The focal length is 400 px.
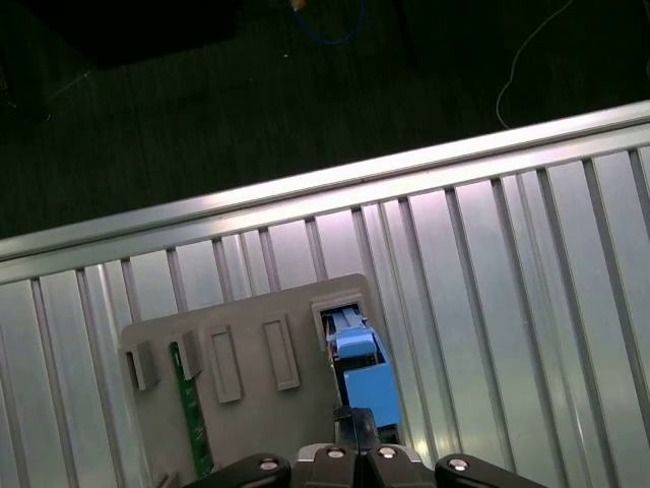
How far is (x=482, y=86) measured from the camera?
110.7cm

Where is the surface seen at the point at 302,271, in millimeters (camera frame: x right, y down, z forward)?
(-19, 19, 333)

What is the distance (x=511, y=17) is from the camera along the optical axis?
112.4 cm

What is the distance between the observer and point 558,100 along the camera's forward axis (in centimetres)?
109.8

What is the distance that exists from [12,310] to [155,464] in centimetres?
17.4

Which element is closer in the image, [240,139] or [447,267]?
[447,267]

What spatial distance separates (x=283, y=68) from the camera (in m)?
1.121

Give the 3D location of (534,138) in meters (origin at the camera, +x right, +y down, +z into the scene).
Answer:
(0.175, -0.092, 0.333)

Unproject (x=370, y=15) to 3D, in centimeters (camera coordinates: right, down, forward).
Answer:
(12.6, -65.7, 112.4)

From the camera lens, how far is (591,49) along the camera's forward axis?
1.112 metres

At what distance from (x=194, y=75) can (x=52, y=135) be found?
0.431m

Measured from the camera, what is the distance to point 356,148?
1.093 m

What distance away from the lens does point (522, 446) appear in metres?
0.330

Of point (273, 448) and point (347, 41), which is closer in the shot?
point (273, 448)

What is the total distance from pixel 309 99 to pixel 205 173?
0.352m

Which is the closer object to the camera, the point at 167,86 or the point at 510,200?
the point at 510,200

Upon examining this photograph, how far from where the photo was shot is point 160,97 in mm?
1114

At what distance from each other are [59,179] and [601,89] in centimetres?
152.3

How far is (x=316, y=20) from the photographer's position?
1127mm

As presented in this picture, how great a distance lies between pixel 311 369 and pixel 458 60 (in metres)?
1.079

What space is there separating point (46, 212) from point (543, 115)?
1.397 m
